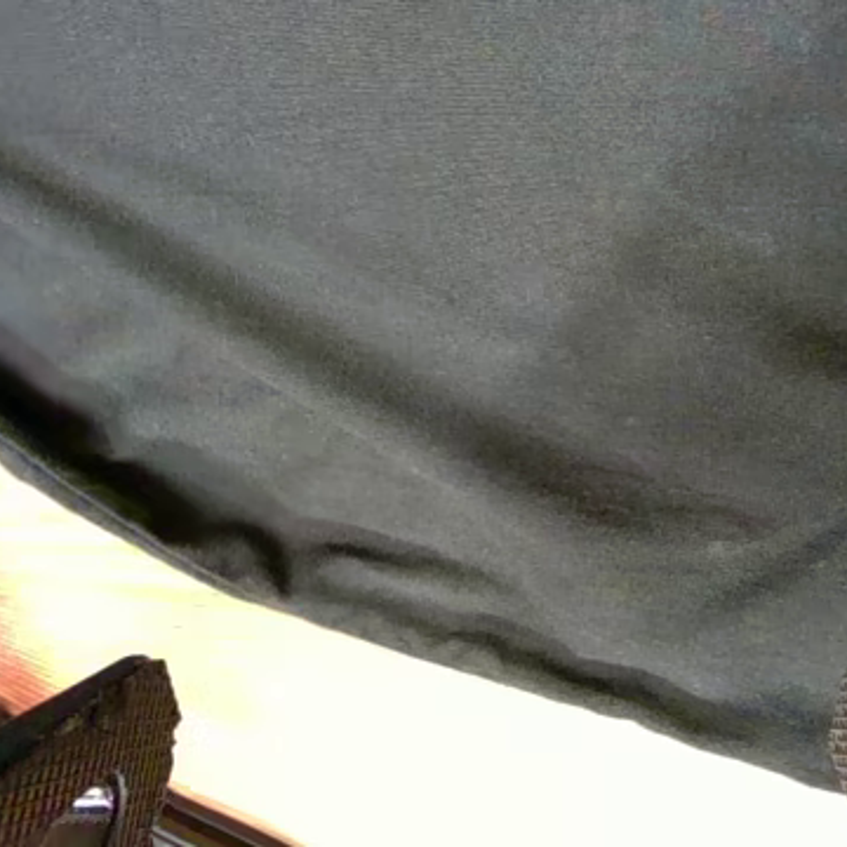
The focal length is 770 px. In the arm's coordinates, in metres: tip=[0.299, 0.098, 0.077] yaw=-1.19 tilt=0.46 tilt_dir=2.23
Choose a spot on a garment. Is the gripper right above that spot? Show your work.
Garment: at (643, 349)
Spot straight below the gripper: (682, 392)
Error right in the picture ≈ -0.010 m
Error up in the picture ≈ 0.008 m
Picture right, in the arm's axes = (cos(yaw), sin(yaw)) = (cos(-1.19), sin(-1.19)) = (0.372, -0.928)
Picture up, in the arm's axes = (-sin(yaw), cos(yaw)) = (0.928, 0.372)
Move = error right · picture right + error up · picture up = -0.010 · (0.372, -0.928) + 0.008 · (0.928, 0.372) = (0.004, 0.012) m
Goal = tip + move = (0.299, 0.098) + (0.004, 0.012) = (0.303, 0.110) m
Length of the move = √(0.004² + 0.012²) = 0.013 m
Lined up (within 0.02 m)? 0.013 < 0.02, so yes
